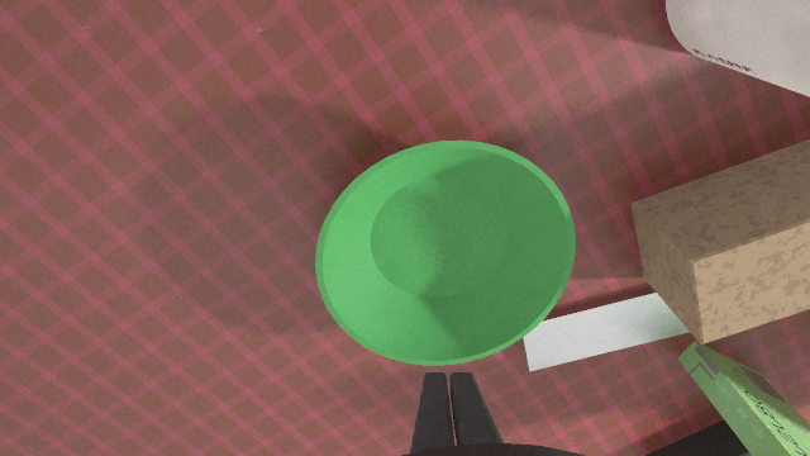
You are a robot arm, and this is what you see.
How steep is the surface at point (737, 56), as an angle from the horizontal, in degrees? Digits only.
90

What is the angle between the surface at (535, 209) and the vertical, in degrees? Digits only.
44

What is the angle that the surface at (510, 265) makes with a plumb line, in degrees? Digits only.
48

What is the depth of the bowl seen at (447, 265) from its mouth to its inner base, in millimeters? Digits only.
19

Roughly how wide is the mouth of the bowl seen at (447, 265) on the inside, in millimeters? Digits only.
90

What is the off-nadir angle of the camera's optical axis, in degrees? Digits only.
28

